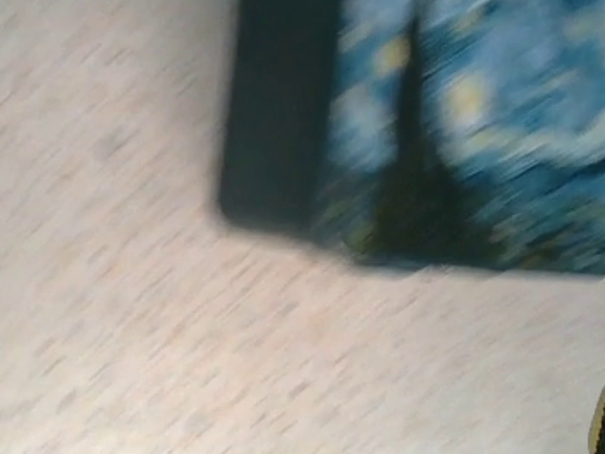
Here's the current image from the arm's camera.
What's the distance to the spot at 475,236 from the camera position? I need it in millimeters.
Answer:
253 millimeters
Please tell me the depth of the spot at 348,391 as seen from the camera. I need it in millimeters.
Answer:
322 millimeters
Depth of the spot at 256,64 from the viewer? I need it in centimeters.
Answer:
25.1 centimeters
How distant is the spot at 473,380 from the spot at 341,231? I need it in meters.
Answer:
0.197 meters
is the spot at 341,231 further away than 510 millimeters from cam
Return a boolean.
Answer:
false
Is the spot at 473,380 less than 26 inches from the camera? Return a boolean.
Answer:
true
